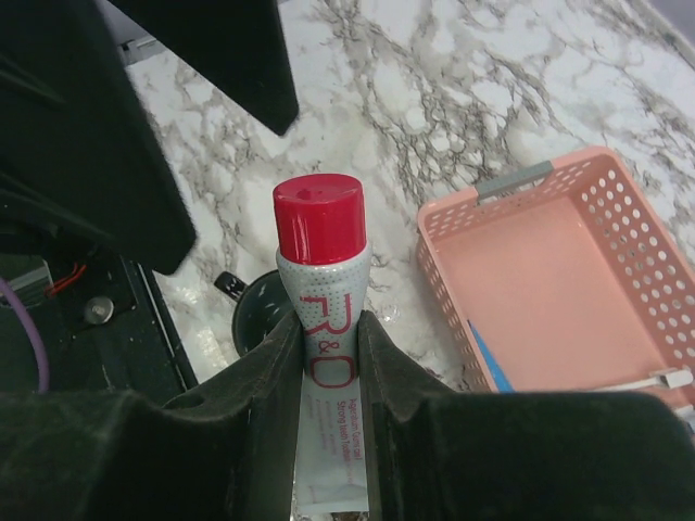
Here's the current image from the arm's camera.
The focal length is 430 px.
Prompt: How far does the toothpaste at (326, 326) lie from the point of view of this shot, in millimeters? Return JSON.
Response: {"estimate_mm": 130}

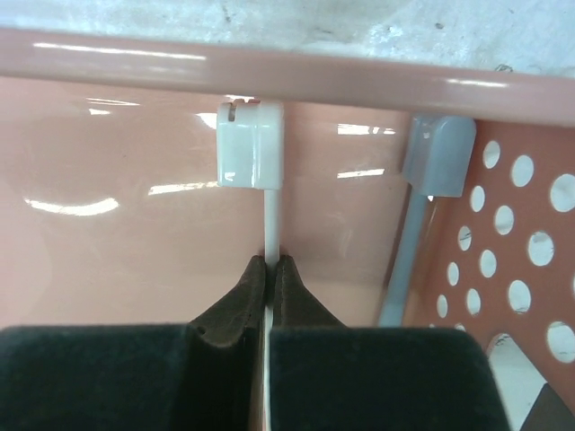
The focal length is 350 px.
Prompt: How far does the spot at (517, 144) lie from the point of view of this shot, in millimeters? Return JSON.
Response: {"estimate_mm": 95}

